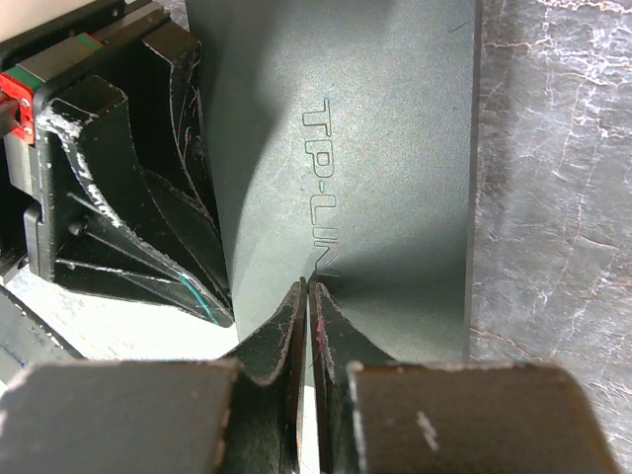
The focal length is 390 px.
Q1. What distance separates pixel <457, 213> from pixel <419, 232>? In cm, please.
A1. around 1.4 centimeters

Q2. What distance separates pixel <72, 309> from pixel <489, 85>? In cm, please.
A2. around 30.9 centimeters

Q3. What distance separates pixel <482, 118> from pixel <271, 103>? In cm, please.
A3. around 7.3 centimeters

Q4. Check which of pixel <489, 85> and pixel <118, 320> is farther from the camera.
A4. pixel <118, 320>

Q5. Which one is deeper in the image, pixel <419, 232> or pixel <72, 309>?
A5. pixel <72, 309>

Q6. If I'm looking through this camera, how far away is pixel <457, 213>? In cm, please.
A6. around 12.5 centimeters

